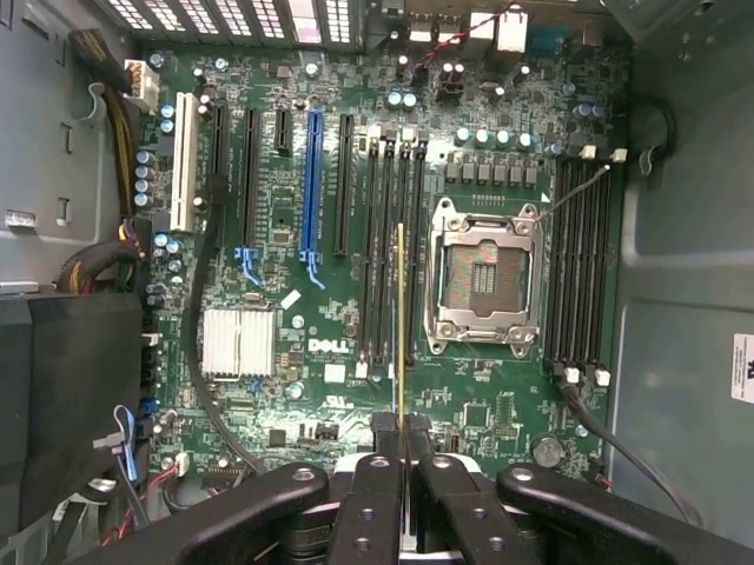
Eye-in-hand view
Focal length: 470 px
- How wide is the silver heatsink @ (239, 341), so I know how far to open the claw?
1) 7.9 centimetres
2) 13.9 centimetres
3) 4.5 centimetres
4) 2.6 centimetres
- 3) 4.5 centimetres
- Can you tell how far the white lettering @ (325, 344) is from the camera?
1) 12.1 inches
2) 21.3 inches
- 1) 12.1 inches
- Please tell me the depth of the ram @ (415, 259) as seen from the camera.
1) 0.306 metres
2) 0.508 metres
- 1) 0.306 metres
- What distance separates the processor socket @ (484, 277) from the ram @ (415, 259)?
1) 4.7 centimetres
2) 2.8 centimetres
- 1) 4.7 centimetres
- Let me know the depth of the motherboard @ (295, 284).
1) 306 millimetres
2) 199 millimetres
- 1) 306 millimetres
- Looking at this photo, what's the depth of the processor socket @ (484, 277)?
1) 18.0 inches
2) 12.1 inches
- 2) 12.1 inches
